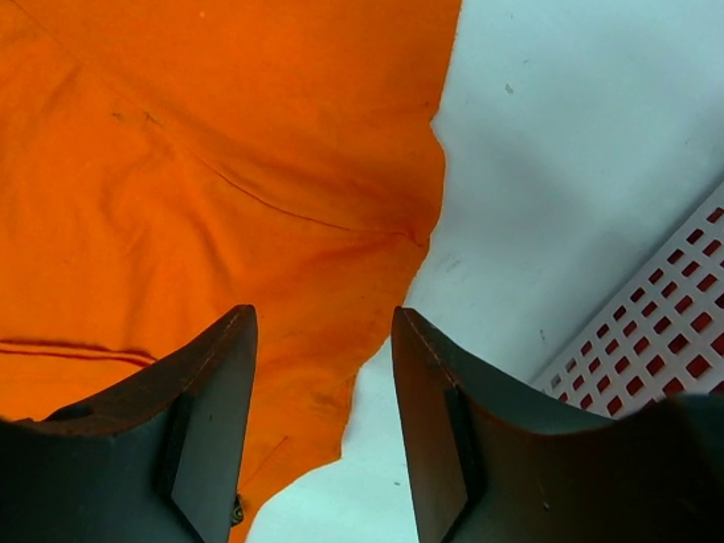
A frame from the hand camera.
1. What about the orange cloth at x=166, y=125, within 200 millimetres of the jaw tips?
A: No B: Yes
B
